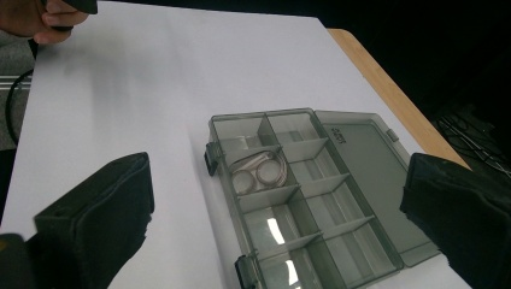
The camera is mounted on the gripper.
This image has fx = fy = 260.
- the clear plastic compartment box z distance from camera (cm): 29.5
